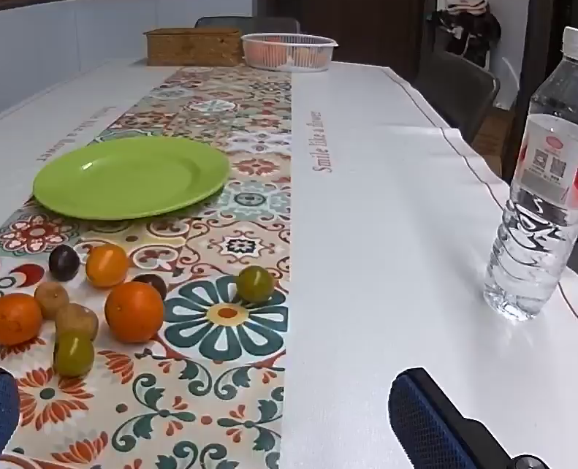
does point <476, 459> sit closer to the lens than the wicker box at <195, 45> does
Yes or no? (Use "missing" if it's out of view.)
yes
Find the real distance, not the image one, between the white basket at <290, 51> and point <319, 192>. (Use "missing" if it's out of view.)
71.9cm
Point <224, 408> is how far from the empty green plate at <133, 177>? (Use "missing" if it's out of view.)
32.8cm
